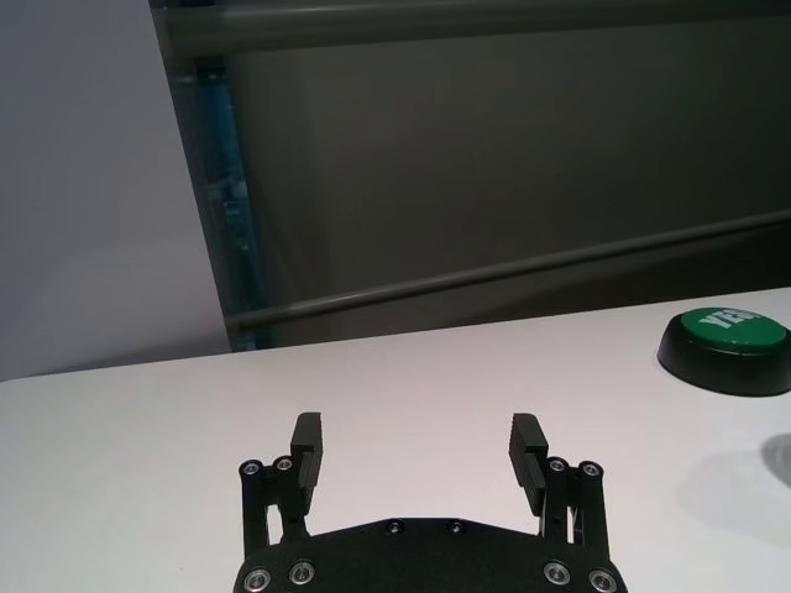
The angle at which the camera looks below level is 20°.
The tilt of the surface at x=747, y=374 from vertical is 8°.
